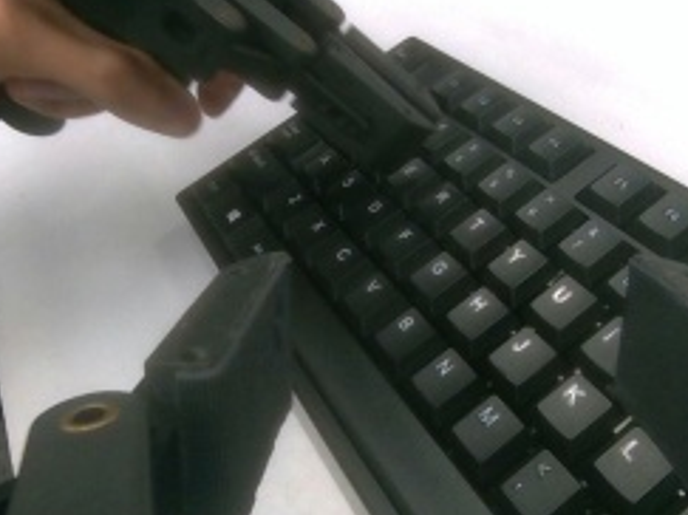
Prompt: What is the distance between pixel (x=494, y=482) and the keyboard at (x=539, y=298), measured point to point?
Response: 5.1 cm

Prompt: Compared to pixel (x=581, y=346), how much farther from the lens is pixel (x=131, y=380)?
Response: 7.6 cm

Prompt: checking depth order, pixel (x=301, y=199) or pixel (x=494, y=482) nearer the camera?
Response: pixel (x=494, y=482)

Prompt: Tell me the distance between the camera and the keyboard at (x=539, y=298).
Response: 16.5 cm

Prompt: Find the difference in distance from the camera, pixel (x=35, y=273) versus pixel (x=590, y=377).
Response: 13.7 cm

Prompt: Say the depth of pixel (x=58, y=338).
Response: 25.5 cm

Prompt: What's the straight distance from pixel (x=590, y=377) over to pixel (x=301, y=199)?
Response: 12.2 cm

